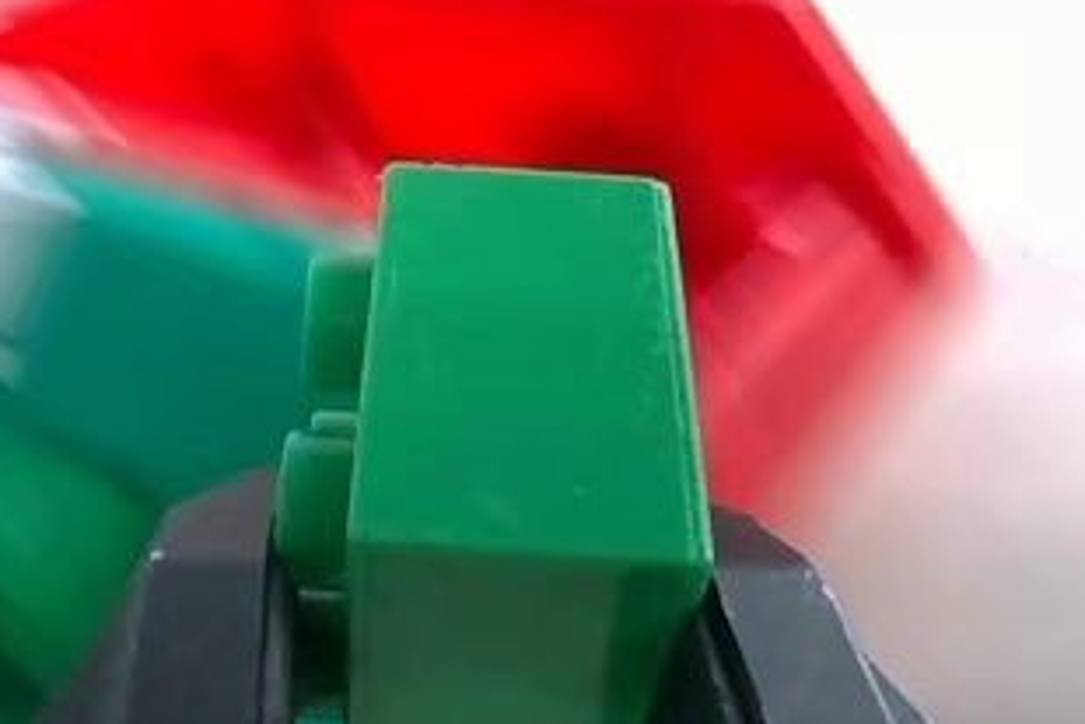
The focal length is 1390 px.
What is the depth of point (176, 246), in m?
0.203
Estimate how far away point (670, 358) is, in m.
0.083
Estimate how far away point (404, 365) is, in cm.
8.3
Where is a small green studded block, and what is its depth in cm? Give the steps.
Position in the image: (516, 484)
Opposite edges: (279, 481), (709, 508)
Size in pixels = √((709 - 279)² + (508 - 481)²) = 431 px
True size ≈ 2.5 cm
Depth = focal length · true size / size in pixels = 1390 · 2.5 / 431 = 8.1 cm
